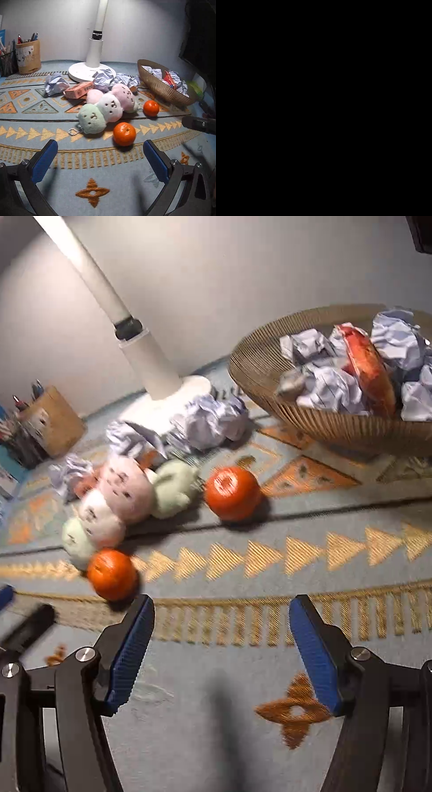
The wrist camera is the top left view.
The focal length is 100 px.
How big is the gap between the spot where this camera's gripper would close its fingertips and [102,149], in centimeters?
3.5

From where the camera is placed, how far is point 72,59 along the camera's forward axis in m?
0.368

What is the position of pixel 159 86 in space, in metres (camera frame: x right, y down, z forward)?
(0.139, -0.058, 0.246)

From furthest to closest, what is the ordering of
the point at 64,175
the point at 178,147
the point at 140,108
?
the point at 140,108 > the point at 178,147 > the point at 64,175

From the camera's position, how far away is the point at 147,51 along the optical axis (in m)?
0.404

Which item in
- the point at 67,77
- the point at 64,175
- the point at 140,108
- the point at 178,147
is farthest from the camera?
the point at 67,77

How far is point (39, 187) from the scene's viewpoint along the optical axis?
0.081 metres

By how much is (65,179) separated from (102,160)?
6.2 centimetres

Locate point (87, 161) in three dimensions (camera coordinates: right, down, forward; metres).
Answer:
(-0.028, 0.077, 0.132)

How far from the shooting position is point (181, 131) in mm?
222

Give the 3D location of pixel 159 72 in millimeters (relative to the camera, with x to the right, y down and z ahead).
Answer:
(205, -140, 352)

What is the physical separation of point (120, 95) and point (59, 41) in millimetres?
338

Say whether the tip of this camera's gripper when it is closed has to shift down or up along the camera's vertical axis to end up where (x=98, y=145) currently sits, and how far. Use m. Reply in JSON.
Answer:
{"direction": "down", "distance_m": 0.021}

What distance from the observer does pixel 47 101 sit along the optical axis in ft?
0.653

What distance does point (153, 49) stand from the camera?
0.397 metres

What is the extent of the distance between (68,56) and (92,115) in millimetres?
330

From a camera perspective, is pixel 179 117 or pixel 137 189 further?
pixel 179 117

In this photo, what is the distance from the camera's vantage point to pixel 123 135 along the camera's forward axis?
0.482 ft

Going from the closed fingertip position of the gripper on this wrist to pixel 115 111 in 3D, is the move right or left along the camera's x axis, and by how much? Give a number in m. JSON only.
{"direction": "right", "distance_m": 0.023}

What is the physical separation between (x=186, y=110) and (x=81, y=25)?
0.512 m

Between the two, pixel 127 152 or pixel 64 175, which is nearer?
pixel 64 175

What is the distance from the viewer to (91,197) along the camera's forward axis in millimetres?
94

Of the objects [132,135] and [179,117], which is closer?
[132,135]

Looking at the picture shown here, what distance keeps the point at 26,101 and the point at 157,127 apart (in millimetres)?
315

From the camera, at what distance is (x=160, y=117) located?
0.794 ft

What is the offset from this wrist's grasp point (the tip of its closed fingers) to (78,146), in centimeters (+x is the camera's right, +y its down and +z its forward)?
(-3.4, 2.2, 1.7)

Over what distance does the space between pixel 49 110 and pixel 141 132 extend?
19.3cm
